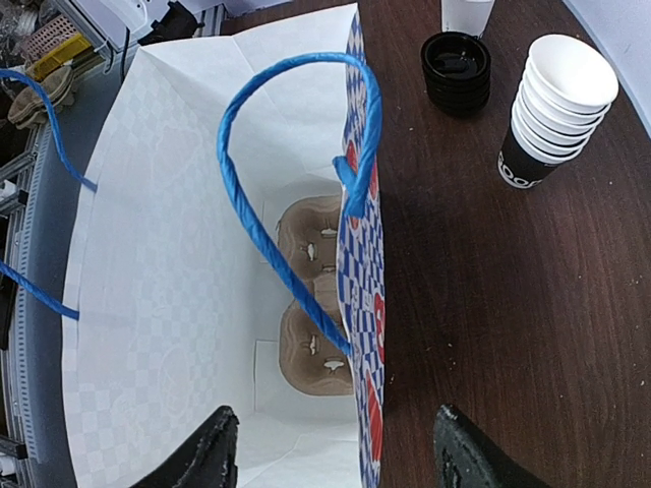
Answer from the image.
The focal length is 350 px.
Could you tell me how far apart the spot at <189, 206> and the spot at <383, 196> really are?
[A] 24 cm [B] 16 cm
A
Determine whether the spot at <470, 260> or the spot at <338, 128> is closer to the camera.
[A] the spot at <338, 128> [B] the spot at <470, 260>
A
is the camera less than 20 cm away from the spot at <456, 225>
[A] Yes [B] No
B
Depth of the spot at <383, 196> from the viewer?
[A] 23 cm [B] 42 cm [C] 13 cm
B
